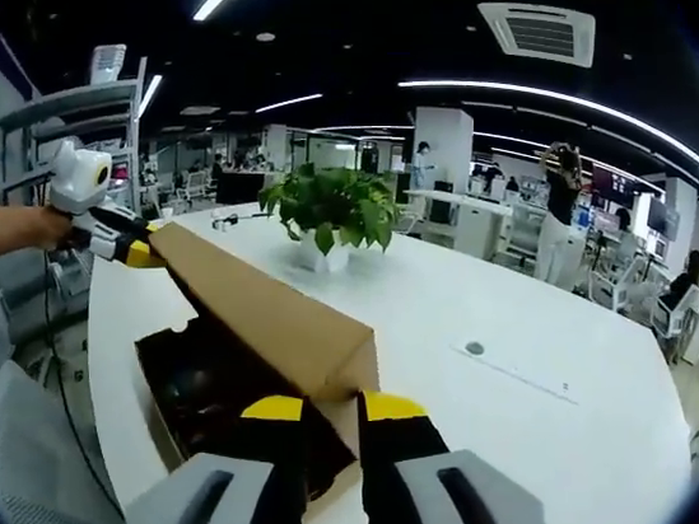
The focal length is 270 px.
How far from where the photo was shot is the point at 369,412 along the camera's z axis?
93 millimetres

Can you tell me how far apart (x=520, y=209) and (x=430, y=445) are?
3.153 m

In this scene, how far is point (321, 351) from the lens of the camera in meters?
0.117

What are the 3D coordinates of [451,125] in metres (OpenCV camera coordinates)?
(2.132, -2.834, 4.761)

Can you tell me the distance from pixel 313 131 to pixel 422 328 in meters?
6.577

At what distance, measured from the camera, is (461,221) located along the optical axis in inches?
117.60

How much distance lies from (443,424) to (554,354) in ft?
1.131

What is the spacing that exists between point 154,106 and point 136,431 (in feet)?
22.119

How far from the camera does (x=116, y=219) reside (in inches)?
9.64

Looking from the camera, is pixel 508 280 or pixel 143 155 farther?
pixel 143 155

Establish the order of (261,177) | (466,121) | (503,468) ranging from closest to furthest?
1. (503,468)
2. (261,177)
3. (466,121)

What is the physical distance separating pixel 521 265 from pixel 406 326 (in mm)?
2889

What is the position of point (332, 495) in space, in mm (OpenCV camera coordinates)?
(-13, 246, 203)

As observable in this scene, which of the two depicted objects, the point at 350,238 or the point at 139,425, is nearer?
the point at 139,425

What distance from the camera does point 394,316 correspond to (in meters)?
0.561

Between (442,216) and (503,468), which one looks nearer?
(503,468)

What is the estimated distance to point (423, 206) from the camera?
4.498 meters

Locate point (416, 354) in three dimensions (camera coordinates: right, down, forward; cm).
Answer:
(12.1, 16.2, 44.7)

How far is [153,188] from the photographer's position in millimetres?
4078

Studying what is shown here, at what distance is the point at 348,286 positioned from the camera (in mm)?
672

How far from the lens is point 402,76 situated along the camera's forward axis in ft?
11.872

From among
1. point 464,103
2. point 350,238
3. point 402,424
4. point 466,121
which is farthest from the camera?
point 466,121

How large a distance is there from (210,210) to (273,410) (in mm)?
1695
